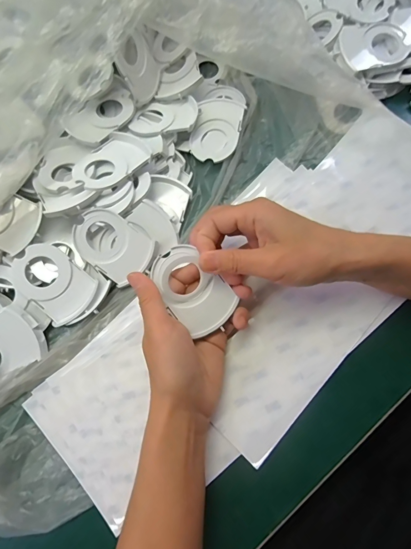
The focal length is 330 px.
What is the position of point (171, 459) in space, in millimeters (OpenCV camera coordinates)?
(-24, 129, 230)

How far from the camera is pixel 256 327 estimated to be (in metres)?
0.304

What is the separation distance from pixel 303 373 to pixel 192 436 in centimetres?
11.0

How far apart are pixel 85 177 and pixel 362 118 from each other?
0.956ft

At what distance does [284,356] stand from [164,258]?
13.7 cm

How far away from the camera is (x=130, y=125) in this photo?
365 millimetres

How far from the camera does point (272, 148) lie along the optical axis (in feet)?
1.201

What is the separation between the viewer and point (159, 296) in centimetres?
26.1

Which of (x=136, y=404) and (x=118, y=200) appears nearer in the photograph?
(x=136, y=404)

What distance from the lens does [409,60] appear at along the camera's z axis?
36.9 cm

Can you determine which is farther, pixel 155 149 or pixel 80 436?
pixel 155 149

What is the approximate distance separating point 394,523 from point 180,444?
24.5 cm

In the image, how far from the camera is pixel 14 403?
1.003ft

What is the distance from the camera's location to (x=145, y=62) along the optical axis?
0.366m

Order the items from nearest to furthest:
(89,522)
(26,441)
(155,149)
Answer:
1. (89,522)
2. (26,441)
3. (155,149)

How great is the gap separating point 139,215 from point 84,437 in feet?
0.685

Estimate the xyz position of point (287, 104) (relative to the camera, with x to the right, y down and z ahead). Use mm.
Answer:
(95, -196, 382)

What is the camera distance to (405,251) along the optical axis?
0.244 meters

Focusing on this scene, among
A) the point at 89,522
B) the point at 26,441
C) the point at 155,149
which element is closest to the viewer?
the point at 89,522

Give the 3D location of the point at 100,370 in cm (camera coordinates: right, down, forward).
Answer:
(-9.6, 8.8, 30.3)

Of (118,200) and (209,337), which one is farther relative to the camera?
(118,200)

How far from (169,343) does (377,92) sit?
1.212ft

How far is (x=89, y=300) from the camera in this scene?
0.322 m
